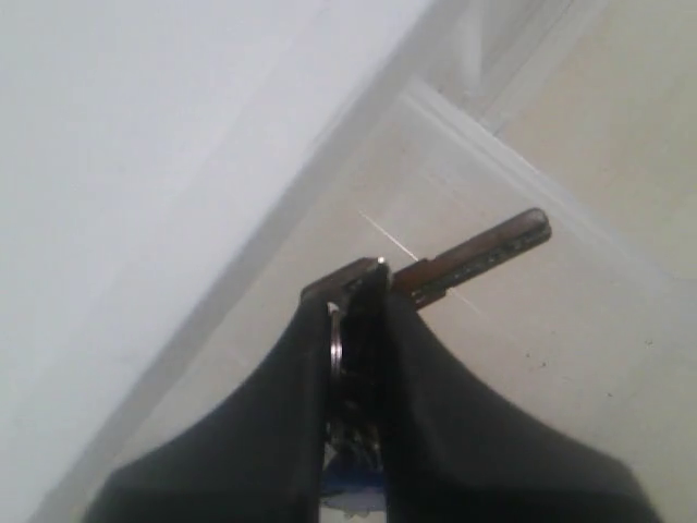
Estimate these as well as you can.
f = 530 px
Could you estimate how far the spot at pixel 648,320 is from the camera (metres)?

0.310

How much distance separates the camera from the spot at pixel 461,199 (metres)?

0.350

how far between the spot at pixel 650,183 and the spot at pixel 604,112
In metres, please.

0.052

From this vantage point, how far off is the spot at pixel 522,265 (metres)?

0.335

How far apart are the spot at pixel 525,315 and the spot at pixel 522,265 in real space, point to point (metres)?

0.031

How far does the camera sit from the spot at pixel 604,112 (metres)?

0.338

